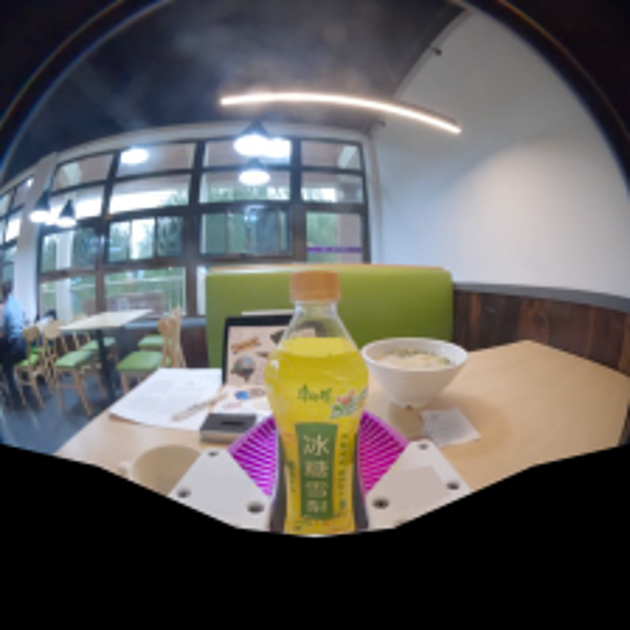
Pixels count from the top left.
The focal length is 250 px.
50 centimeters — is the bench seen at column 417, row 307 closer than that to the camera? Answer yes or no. No.
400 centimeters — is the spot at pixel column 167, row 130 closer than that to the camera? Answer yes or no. Yes.
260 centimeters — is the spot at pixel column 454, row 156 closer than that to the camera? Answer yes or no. Yes.
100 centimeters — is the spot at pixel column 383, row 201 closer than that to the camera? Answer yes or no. No.
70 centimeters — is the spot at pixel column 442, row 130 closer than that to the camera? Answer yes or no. No.
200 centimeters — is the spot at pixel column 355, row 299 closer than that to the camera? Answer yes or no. Yes.
